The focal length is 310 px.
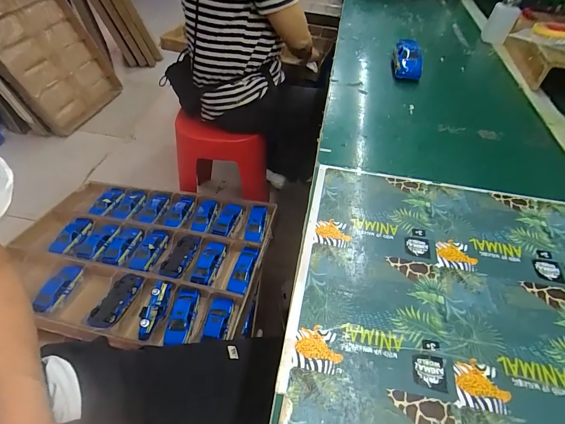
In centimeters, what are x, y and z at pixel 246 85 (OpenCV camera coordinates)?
(-9.5, -33.4, 82.9)

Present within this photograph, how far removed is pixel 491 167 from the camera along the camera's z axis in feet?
1.611

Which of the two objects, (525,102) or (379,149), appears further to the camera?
(525,102)

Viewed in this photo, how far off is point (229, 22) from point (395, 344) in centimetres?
78.0

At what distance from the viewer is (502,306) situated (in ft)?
1.077

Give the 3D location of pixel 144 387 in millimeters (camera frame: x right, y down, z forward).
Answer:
(-206, 262, 470)

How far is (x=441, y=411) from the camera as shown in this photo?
26.4 centimetres

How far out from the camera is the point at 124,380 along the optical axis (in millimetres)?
457

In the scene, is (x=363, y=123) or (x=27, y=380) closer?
(x=27, y=380)

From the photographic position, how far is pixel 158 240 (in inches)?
33.62

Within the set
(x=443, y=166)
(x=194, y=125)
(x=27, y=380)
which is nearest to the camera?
(x=27, y=380)

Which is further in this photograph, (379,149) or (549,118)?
(549,118)

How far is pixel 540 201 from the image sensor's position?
0.431 meters

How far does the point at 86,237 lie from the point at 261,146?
0.585 metres

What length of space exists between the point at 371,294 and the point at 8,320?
0.349m

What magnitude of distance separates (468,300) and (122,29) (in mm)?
2628

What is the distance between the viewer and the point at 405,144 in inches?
19.93

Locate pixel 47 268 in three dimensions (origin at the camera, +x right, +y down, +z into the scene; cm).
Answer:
(-59.5, 14.4, 79.5)

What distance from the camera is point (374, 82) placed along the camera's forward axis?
0.673 metres

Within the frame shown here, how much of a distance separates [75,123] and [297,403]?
1.890 m

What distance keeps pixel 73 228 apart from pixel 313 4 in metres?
1.374

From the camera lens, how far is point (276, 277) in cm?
119.7

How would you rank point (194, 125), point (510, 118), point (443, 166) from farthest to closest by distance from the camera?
1. point (194, 125)
2. point (510, 118)
3. point (443, 166)
